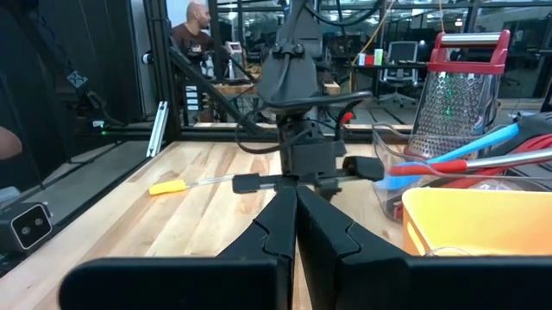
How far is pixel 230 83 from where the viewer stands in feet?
5.32

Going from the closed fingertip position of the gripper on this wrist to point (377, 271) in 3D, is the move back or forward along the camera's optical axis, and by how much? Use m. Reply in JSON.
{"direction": "back", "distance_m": 0.066}

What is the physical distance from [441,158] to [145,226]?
18.34 inches

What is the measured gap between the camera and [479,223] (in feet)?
1.11

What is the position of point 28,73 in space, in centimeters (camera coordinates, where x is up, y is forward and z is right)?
(66.0, 226.2, -199.3)

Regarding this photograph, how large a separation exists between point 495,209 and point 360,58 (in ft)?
11.89

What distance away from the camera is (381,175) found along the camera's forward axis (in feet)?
1.12

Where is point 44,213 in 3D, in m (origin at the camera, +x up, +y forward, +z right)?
(-0.077, 0.366, -0.301)

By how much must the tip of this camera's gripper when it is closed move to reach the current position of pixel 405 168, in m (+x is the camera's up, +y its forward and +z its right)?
(0.000, 0.281, 0.173)

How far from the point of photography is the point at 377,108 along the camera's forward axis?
12.307 feet

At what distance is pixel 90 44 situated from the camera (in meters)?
2.74

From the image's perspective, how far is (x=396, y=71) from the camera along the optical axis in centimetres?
368.2

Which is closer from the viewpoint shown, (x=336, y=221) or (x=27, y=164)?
(x=336, y=221)

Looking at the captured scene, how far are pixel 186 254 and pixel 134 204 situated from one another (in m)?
0.16

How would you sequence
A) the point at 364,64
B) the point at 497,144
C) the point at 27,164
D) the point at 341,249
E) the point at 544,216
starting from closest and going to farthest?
the point at 341,249 < the point at 544,216 < the point at 497,144 < the point at 27,164 < the point at 364,64

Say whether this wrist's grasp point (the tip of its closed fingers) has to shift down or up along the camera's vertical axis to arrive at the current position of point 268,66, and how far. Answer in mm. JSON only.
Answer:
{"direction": "up", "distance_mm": 109}

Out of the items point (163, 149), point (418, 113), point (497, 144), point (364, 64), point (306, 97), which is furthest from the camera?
point (364, 64)

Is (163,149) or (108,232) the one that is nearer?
(108,232)

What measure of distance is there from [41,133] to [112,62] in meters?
1.07

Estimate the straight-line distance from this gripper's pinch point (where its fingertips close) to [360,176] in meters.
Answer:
0.25

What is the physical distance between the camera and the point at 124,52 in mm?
3221

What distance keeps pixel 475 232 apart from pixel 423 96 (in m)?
0.28

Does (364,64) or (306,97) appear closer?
(306,97)

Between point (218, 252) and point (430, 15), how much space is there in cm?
452.7

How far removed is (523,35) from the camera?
4018mm

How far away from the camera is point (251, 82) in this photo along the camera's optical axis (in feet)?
5.32

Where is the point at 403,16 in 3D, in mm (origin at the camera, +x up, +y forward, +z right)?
(1867, 3771, 1746)
